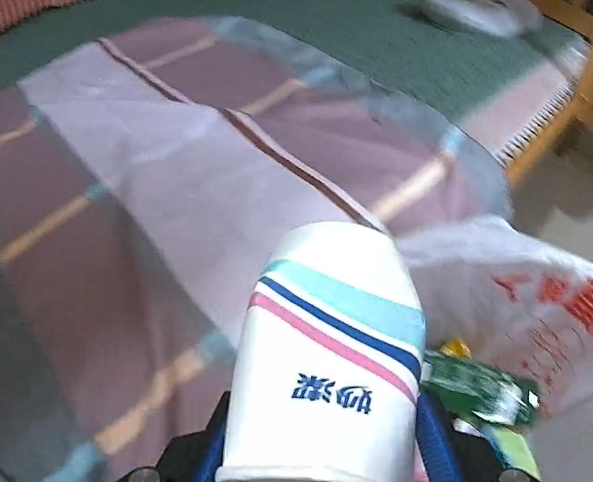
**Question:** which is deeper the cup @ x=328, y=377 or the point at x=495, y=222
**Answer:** The farther one is the point at x=495, y=222.

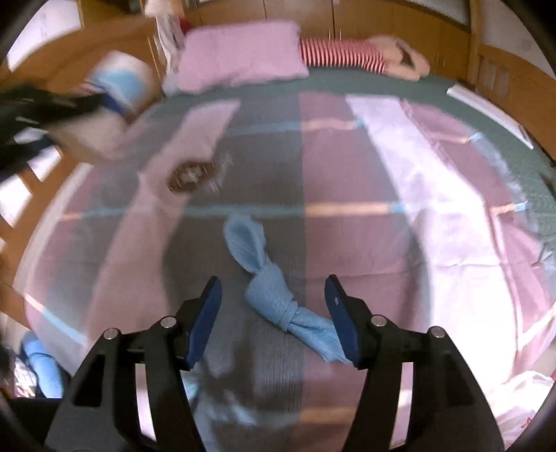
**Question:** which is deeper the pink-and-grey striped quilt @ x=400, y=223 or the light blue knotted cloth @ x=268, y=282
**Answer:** The farther one is the pink-and-grey striped quilt.

